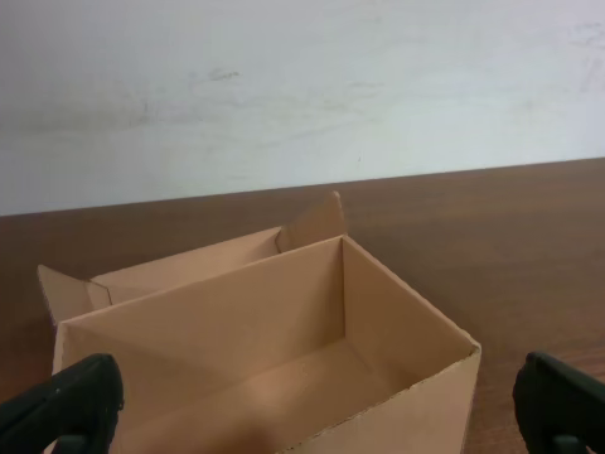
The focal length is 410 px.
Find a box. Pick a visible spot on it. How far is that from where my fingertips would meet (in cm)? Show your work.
Where the fingertips would meet: pixel (321, 373), depth ≈ 9.5 cm
Box: pixel (286, 353), depth ≈ 32.8 cm
Ahead = object depth − fingertip depth = 32.8 − 9.5 = 23.3 cm
Right of the fingertips ≈ -3.0 cm
Down from the fingertips ≈ 6.7 cm
Straight-line distance = √(ahead² + right² + down²) = √(23.3² + (-3.0)² + 6.7²) = 24.4 cm
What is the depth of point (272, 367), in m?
0.33
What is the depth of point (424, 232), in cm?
49.8
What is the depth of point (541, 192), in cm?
57.7
